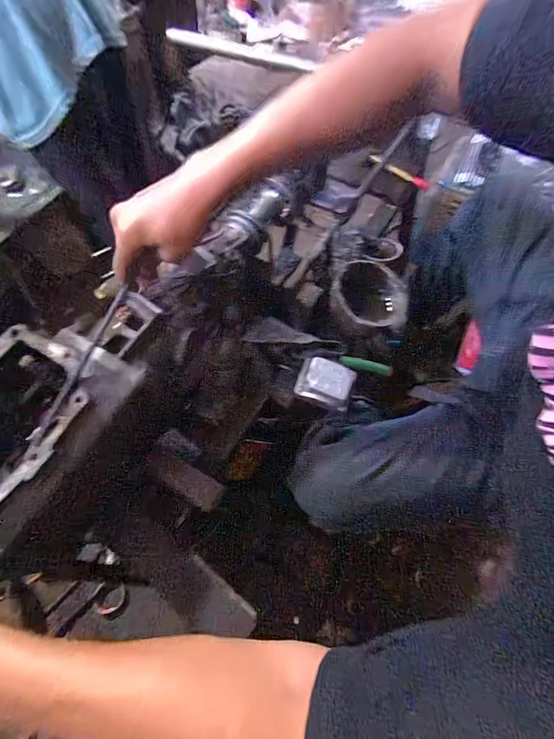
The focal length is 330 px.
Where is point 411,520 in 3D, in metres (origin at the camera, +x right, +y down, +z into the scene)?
(0.227, 0.253, 0.550)

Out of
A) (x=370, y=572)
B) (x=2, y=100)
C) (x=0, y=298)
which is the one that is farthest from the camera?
(x=0, y=298)

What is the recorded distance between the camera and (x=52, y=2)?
549 millimetres

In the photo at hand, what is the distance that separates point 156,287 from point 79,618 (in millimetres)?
476

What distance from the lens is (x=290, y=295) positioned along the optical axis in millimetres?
541

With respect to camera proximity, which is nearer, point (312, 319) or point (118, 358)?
point (118, 358)

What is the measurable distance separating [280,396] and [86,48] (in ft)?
2.423

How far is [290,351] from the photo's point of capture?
1.778 ft

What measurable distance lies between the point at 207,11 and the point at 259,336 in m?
2.596

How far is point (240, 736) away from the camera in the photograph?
213 millimetres

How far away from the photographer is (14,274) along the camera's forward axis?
1163 millimetres

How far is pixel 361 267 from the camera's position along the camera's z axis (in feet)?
1.862

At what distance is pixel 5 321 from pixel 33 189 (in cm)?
50.7

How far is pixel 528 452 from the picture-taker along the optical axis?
1.713ft

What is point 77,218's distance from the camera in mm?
1168

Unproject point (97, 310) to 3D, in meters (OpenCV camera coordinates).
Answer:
(-0.776, -0.255, 1.414)

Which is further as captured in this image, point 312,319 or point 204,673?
point 312,319

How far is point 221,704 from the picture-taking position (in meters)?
0.228

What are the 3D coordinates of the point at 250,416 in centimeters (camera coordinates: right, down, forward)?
(-4.5, 7.8, 55.1)

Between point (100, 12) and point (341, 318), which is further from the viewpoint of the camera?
point (100, 12)

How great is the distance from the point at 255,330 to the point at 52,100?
1.998 feet

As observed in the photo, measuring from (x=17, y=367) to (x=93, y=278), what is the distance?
1095mm

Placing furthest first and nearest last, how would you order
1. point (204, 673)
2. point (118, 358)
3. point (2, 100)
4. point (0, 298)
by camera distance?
point (0, 298) → point (2, 100) → point (118, 358) → point (204, 673)
